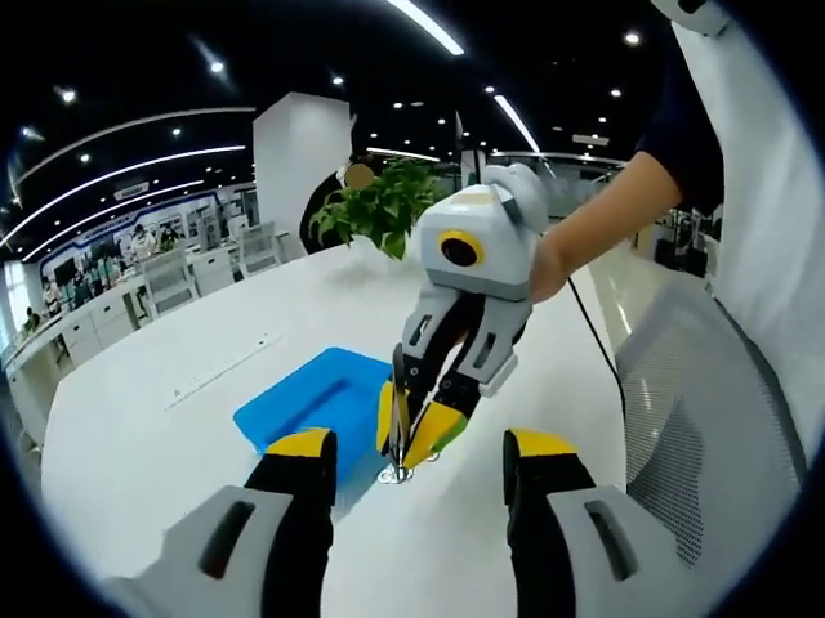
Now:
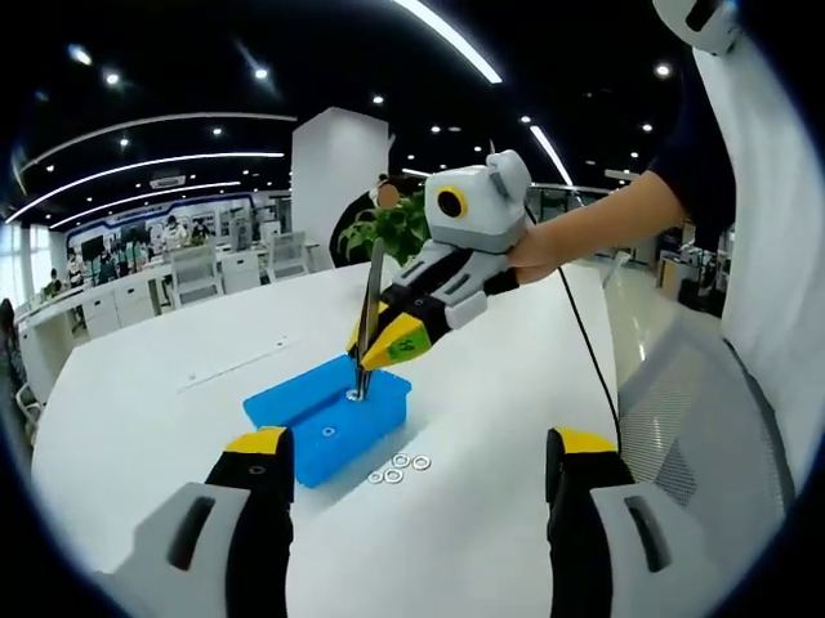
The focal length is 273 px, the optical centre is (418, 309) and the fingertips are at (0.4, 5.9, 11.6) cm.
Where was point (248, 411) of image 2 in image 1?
[239, 423]
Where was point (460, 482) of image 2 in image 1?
[471, 471]
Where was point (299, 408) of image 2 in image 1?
[292, 412]
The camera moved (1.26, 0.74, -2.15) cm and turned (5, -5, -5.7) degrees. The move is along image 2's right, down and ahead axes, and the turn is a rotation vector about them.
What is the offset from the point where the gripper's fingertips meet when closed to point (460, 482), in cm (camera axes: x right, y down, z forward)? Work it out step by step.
In image 1: (471, 471)
Lens distortion: too large to triangulate
Depth by eye ≈ 22.7 cm
Right of the camera ≈ 4.2 cm
Down from the camera ≈ 17.0 cm
Offset = (right, down, depth) - fingertips = (4.2, 17.0, 22.7) - (0.4, 5.9, 11.6) = (3.8, 11.1, 11.1) cm
If I closed now, would that point be between the fingertips? no
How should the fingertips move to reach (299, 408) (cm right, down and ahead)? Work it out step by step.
In image 1: (292, 412)
Lens distortion: too large to triangulate
Depth by eye ≈ 31.0 cm
Right of the camera ≈ -15.2 cm
Down from the camera ≈ 12.7 cm
Offset = (right, down, depth) - fingertips = (-15.2, 12.7, 31.0) - (0.4, 5.9, 11.6) = (-15.6, 6.8, 19.4) cm
If I closed now, would that point be between the fingertips? no
